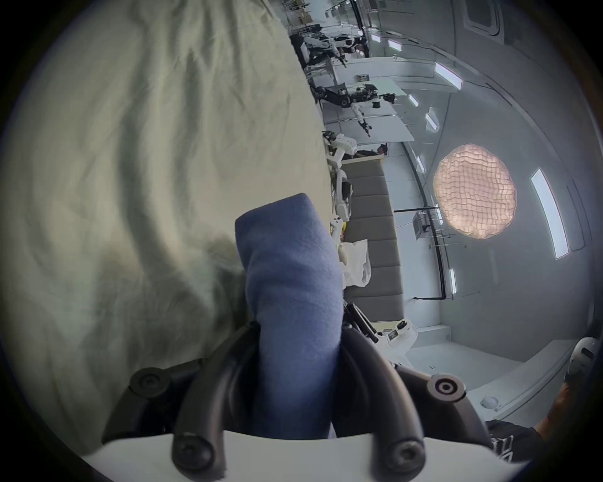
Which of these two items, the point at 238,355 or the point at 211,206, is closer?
the point at 238,355

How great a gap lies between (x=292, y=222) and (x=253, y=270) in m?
0.031

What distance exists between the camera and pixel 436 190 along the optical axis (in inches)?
48.20

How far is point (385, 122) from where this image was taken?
2544 millimetres

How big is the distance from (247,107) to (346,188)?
2.805 ft

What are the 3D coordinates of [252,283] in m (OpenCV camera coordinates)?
(-0.024, 0.021, 0.085)

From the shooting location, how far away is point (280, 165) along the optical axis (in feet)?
0.859

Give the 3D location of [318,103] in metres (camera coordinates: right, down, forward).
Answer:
(0.232, -1.957, 2.015)

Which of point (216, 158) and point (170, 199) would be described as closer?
point (170, 199)

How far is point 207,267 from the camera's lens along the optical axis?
0.112 metres

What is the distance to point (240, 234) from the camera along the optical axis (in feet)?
0.316

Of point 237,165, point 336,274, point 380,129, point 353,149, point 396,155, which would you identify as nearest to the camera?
point 336,274

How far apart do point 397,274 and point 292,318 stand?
3.273 ft

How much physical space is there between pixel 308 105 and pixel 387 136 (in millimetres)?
2583

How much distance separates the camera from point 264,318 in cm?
7.5

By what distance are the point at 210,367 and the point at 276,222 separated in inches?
2.84

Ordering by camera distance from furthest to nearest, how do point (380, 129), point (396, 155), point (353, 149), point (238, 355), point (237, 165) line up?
1. point (396, 155)
2. point (380, 129)
3. point (353, 149)
4. point (237, 165)
5. point (238, 355)

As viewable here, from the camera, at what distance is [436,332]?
4165 millimetres

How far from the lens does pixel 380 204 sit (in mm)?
1051

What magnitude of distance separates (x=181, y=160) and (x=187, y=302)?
0.092 m

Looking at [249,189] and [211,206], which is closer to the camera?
[211,206]

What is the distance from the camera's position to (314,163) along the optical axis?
52.8cm

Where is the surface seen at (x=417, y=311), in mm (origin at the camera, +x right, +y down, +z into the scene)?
(3892, 2350, 4878)
